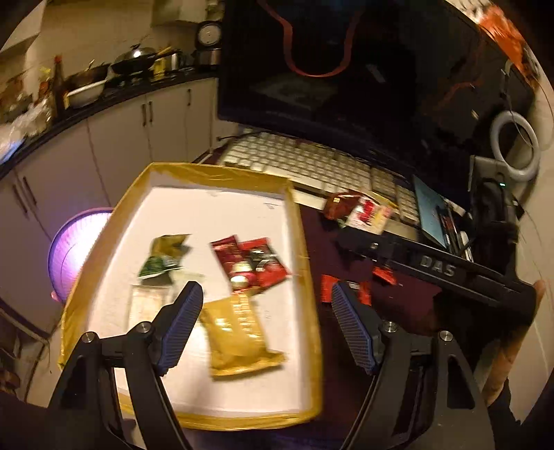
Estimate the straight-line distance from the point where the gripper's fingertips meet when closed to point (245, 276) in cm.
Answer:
9.4

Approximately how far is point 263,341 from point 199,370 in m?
0.067

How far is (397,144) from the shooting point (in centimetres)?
37.0

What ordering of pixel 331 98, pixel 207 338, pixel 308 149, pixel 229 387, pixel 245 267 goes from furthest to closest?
pixel 308 149 > pixel 331 98 > pixel 245 267 > pixel 207 338 > pixel 229 387

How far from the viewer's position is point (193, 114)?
51.59 inches

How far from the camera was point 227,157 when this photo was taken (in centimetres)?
36.4

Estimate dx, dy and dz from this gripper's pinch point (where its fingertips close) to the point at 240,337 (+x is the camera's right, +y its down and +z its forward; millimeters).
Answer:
(-22, 55, 26)

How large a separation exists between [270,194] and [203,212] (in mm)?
109

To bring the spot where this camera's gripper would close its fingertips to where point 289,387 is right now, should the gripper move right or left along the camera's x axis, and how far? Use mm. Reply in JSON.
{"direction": "right", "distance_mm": 21}

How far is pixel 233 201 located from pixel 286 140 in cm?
19.4

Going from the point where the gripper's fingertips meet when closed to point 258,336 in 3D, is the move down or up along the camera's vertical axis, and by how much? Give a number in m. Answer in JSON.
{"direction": "down", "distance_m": 0.055}

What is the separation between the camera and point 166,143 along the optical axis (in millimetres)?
1177

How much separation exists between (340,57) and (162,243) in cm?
40.4

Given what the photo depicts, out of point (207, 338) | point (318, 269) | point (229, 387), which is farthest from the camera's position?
point (318, 269)

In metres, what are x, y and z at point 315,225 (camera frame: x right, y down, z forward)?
(0.073, -0.003, 0.319)

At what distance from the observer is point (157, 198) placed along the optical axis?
0.293 meters

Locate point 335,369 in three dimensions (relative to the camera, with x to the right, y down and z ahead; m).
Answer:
(0.069, 0.144, 0.172)

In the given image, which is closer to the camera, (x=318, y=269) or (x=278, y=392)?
(x=278, y=392)

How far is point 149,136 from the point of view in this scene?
999 mm

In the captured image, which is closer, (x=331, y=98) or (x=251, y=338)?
(x=251, y=338)

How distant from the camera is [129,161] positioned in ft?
3.033

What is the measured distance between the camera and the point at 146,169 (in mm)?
279

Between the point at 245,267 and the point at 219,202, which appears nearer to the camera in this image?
the point at 245,267

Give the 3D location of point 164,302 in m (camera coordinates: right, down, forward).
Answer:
(-0.101, 0.073, 0.182)

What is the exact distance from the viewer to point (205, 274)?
225 millimetres

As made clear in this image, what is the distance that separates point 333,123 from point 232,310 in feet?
1.291

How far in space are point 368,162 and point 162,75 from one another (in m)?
1.559
